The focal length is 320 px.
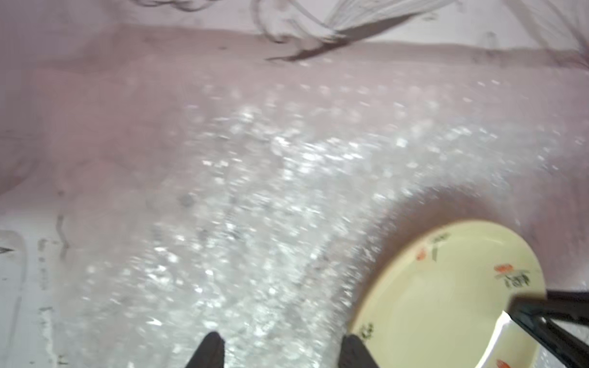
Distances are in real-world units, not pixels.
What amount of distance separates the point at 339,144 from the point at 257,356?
115 mm

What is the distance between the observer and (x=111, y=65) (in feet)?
0.403

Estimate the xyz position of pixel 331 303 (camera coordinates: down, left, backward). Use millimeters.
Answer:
(64, -21, -190)

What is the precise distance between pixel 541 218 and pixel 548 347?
8.4 cm

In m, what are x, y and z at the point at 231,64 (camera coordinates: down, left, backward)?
(-0.049, 0.028, -0.140)

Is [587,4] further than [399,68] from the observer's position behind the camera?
Yes

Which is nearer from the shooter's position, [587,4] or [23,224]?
[23,224]

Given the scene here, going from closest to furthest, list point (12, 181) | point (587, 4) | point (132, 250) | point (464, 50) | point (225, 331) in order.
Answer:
point (12, 181) → point (132, 250) → point (225, 331) → point (464, 50) → point (587, 4)

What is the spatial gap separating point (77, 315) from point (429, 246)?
0.185 metres

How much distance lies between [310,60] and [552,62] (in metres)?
0.182

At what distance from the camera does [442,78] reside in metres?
0.187

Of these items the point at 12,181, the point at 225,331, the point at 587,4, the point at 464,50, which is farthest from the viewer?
the point at 587,4

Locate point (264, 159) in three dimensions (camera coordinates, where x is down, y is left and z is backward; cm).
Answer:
(-1.1, 1.5, -15.5)

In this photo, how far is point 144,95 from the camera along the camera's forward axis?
130mm

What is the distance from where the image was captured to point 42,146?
0.120 m

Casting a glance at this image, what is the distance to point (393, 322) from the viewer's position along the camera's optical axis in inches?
8.31

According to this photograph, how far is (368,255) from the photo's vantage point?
0.193 metres

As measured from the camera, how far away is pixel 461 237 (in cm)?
20.5

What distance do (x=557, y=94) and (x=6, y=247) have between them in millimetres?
325

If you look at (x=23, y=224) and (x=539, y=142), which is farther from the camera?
(x=539, y=142)

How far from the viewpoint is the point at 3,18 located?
0.352 ft

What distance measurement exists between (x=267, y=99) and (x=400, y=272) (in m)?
0.126

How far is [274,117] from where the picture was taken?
15.3 cm
